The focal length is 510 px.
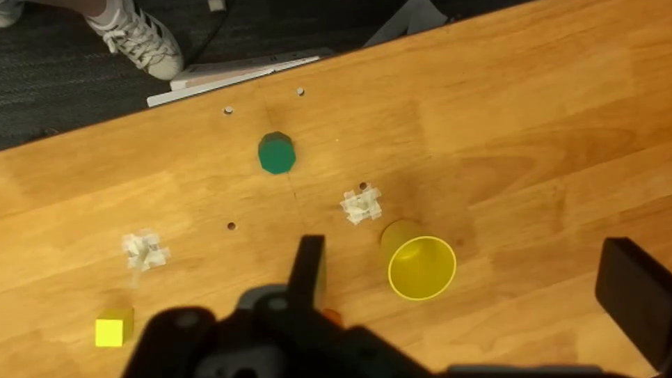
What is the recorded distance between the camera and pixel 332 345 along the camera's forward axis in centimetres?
9.3

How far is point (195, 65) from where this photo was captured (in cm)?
123.7

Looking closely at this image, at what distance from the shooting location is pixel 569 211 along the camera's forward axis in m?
0.655

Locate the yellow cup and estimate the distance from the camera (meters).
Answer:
(422, 269), 0.612 meters

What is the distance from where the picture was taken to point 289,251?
61.7 cm

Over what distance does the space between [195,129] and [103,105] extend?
2.581 feet

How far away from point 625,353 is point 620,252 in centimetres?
73.0

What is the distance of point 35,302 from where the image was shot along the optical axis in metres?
0.591

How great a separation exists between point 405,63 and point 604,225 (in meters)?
0.356

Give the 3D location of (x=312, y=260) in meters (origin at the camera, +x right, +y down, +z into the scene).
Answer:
(-0.006, 0.019, 0.138)

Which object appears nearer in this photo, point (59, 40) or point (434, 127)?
point (434, 127)

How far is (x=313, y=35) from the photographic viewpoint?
4.135 ft

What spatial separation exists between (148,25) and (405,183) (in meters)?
0.746

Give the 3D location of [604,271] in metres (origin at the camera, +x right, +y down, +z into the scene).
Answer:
(0.083, 0.026, 0.154)

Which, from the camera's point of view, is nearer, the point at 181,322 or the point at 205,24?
the point at 181,322

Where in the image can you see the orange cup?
(332, 318)

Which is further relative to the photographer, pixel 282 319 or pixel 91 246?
pixel 91 246

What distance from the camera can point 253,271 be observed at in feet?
2.030

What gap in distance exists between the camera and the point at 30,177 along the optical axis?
1.800ft
